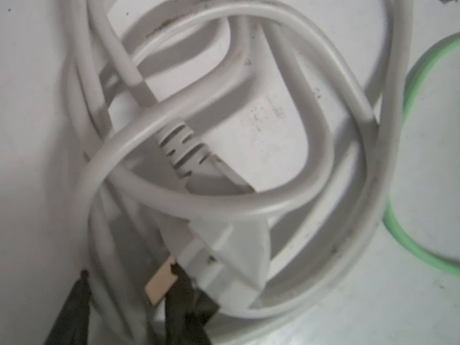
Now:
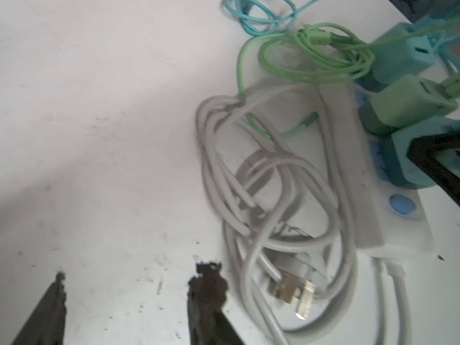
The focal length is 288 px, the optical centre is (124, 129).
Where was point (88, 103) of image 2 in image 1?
out of view
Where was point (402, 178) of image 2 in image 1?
moved
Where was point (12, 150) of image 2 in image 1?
out of view
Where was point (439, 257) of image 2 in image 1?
out of view
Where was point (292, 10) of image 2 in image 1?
out of view
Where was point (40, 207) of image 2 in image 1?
out of view
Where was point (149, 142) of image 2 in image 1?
out of view
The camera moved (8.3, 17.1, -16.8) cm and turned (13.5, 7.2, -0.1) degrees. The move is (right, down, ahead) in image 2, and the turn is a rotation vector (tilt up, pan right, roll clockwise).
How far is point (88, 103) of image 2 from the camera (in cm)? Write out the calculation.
Match in image 1: out of view, so can't triangulate
Depth by eye ≈ 23.1 cm
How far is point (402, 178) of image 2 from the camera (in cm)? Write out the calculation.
Match in image 1: it moved, so can't triangulate
Depth by eye ≈ 22.9 cm
